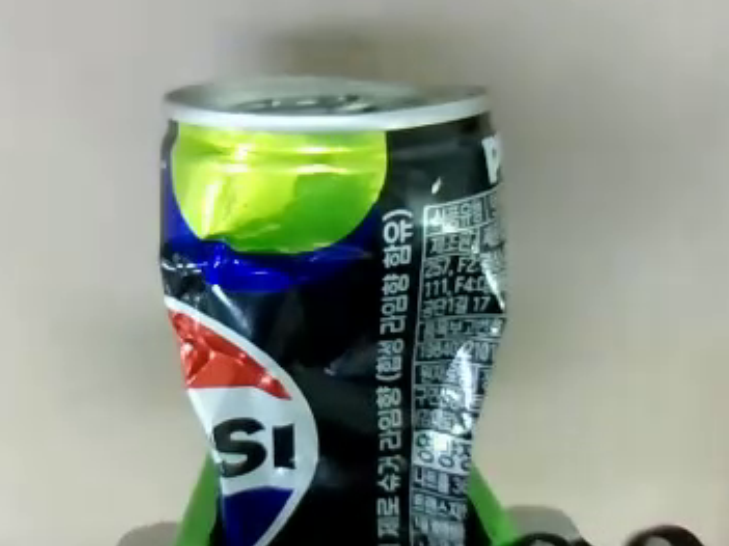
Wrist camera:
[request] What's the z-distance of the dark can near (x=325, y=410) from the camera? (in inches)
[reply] About 4.0 in.
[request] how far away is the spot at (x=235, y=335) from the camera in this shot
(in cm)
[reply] About 9.9 cm.
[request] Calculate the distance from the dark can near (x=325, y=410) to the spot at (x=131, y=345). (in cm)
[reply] About 10.8 cm.
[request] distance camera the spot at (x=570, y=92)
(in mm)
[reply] About 176 mm.
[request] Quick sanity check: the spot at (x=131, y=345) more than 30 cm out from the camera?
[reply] Nope.
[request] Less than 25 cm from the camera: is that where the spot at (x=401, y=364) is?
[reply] Yep.
